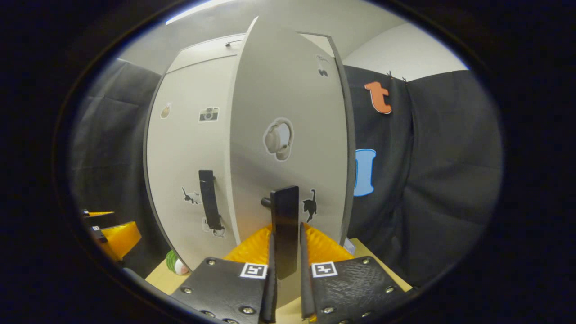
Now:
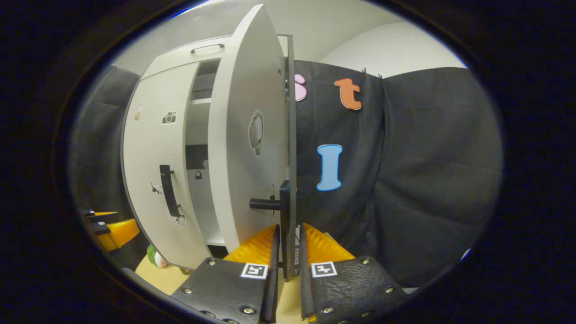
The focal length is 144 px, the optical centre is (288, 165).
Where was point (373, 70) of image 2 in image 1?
[397, 74]
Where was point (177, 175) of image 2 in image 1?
[219, 181]
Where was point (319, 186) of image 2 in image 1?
[354, 192]
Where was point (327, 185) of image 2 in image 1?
[361, 190]
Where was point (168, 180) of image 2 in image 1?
[209, 187]
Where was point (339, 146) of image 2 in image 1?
[373, 151]
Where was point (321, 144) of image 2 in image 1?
[357, 149]
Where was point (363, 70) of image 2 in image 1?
[389, 73]
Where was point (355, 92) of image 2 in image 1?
[385, 96]
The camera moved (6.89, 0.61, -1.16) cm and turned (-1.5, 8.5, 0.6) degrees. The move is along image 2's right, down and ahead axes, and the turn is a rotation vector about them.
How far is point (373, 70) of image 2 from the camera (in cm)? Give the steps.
In image 1: (397, 74)
Lens distortion: too large to triangulate
Depth ≈ 75.9 cm
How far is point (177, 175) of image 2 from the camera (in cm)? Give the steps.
In image 1: (219, 181)
Lens distortion: too large to triangulate
Depth ≈ 20.7 cm
